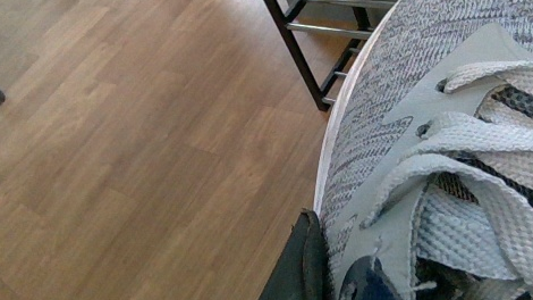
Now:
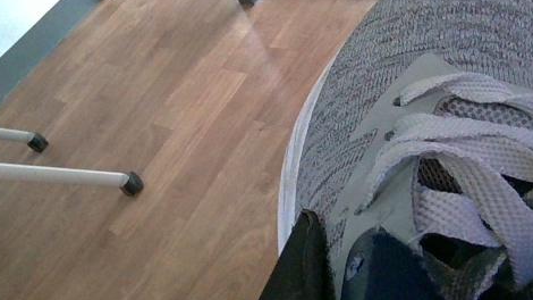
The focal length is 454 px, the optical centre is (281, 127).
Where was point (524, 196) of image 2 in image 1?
on the gripper
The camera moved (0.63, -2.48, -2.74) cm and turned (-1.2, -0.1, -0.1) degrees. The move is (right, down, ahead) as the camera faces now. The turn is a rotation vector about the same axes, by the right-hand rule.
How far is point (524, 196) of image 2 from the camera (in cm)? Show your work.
Same point in image 1: it moves with the camera, so can't triangulate
Depth by eye ≈ 8.2 cm
